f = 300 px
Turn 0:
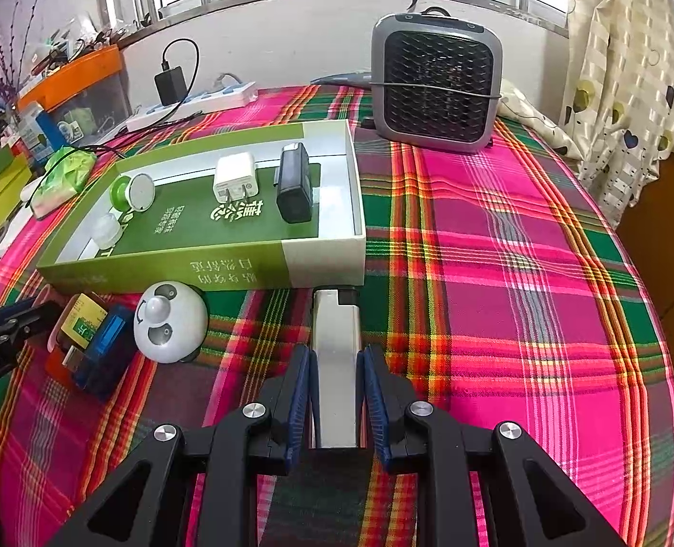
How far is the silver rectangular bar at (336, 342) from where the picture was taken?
12.3 cm.

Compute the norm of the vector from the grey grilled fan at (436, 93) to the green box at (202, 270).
22.7 cm.

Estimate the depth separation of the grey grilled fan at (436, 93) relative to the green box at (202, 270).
6.7 cm.

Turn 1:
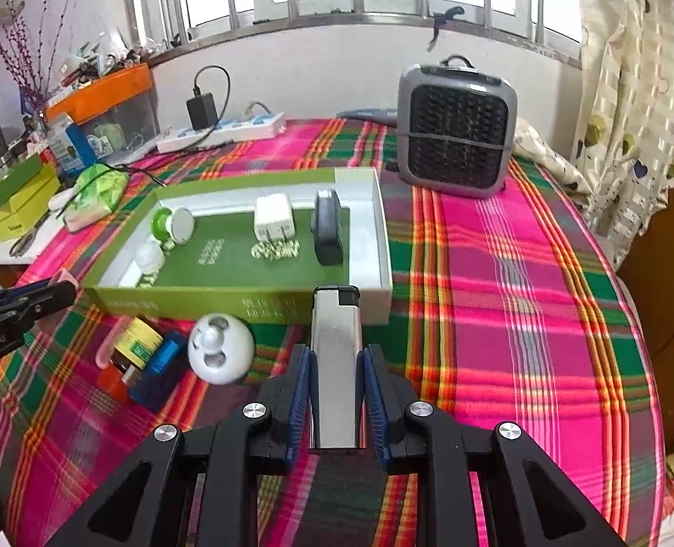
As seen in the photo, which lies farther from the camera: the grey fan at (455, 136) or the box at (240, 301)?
The grey fan.

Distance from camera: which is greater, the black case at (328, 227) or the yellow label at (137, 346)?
The black case.

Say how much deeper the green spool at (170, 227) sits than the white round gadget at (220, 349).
7.9 cm.

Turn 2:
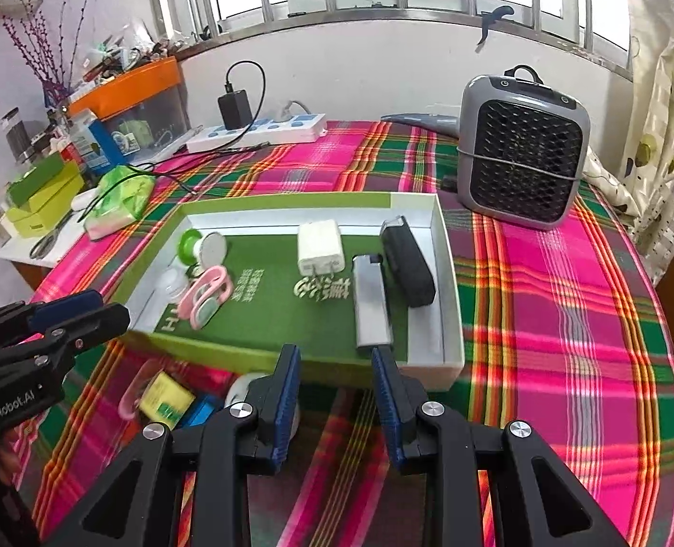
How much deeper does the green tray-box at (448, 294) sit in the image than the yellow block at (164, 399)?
4.0 cm.

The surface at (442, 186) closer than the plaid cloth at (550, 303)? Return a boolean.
False

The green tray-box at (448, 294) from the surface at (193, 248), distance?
19.5 cm.

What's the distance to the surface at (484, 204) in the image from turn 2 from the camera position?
23.4 cm.

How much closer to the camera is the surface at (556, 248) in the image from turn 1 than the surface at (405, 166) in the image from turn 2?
10.7 cm.

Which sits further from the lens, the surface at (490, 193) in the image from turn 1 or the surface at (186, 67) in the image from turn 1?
The surface at (186, 67) in the image from turn 1.

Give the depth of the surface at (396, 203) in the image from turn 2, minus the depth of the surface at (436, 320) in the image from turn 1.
4.9 cm.

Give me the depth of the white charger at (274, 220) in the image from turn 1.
23.2 cm.

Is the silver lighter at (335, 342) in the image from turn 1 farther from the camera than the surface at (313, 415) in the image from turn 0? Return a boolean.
True

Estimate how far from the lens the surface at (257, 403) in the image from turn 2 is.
8.1 cm.

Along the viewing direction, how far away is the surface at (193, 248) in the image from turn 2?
22.1 cm.

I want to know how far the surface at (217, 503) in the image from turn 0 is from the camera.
4.3 cm.

